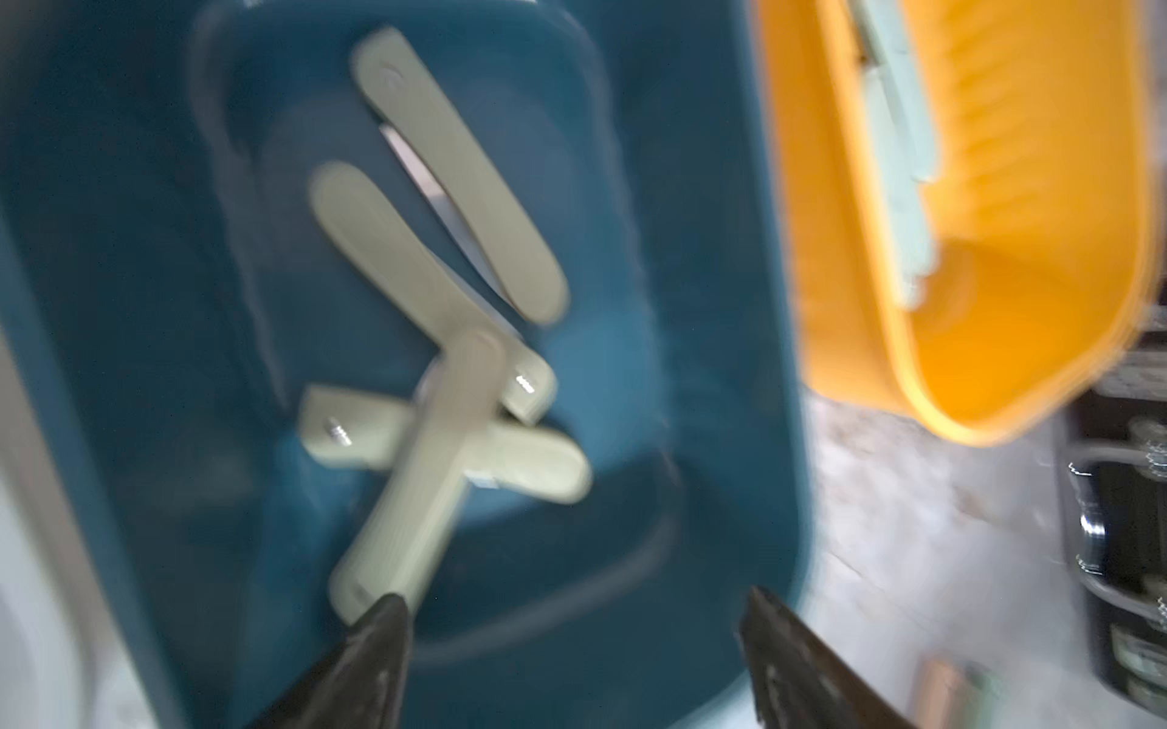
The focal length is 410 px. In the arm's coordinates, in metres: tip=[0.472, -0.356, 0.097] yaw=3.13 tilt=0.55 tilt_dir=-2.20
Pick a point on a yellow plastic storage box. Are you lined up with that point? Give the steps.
Yellow plastic storage box: at (1043, 193)
Going straight down, the gripper lands at: (515, 509)
Error right in the picture ≈ 0.245 m
Error up in the picture ≈ 0.131 m
Picture right, in the arm's axes = (cos(yaw), sin(yaw)) = (cos(3.13), sin(3.13)) = (-1.000, 0.012)
Picture up, in the arm's axes = (-sin(yaw), cos(yaw)) = (-0.012, -1.000)
Move = error right * picture right + error up * picture up = 0.245 * (-1.000, 0.012) + 0.131 * (-0.012, -1.000) = (-0.247, -0.128) m
New position = tip + move = (0.472, -0.356) + (-0.247, -0.128) = (0.225, -0.484) m
Distance to move = sqrt((-0.247)^2 + (-0.128)^2) = 0.278 m
Lined up (within 0.02 m)? 0.278 >= 0.02, so no
